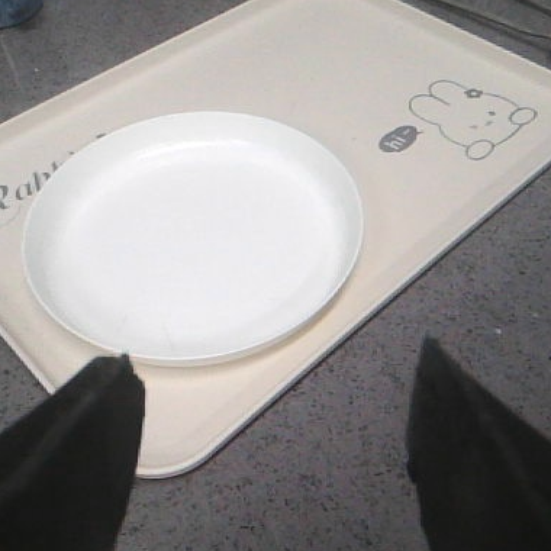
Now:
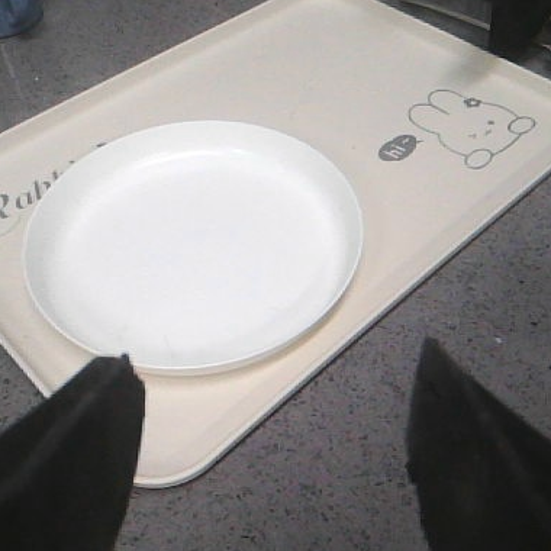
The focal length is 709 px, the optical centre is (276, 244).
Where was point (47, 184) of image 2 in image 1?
[46, 175]
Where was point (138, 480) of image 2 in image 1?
[138, 472]
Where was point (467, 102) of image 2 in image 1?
[468, 92]
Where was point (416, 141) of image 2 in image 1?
[417, 132]
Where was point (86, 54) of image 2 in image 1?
[85, 45]
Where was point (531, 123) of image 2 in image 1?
[532, 114]
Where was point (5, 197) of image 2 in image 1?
[4, 188]
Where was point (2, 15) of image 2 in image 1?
[1, 6]
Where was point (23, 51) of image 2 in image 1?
[23, 42]
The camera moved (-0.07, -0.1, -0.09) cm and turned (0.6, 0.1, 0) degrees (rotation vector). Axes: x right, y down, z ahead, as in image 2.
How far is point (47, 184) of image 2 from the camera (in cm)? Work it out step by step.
Match in image 1: (46, 175)
Lens distortion: small
Corrected for the turn = (46, 175) rotated by (-0.6, -0.1, 0) degrees = (45, 182)
Disparity in x = 45 - 47 = -2 px, too small to triangulate
Depth by eye ~ 44.3 cm
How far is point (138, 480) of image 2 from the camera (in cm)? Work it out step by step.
Match in image 1: (138, 472)
Lens distortion: small
Corrected for the turn = (138, 472) rotated by (-0.6, -0.1, 0) degrees = (136, 480)
Disparity in x = 136 - 138 = -2 px, too small to triangulate
Depth by eye ~ 30.4 cm
